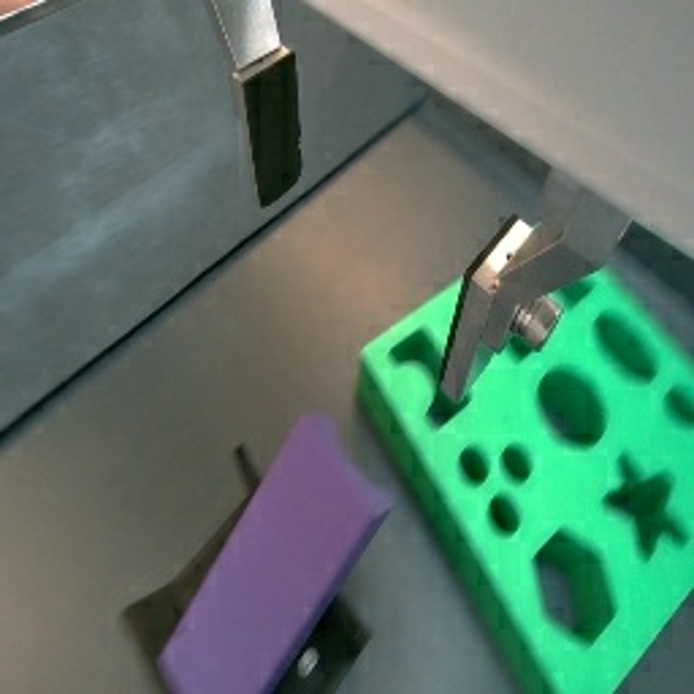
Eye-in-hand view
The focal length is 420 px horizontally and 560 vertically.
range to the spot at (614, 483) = 30 cm.
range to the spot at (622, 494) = 31 cm.
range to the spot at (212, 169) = 42 cm.
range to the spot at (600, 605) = 28 cm.
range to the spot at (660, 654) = 30 cm.
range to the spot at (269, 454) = 35 cm.
